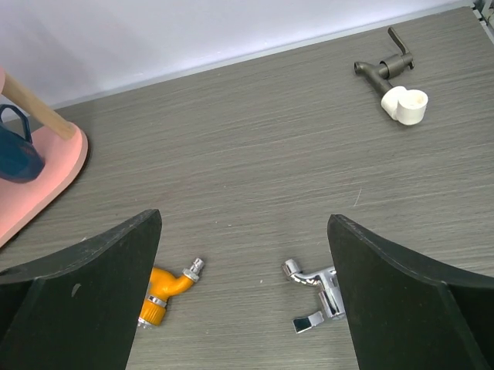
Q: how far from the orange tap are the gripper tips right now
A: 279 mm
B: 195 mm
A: A
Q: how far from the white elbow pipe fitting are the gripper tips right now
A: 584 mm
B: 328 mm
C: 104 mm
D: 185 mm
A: B
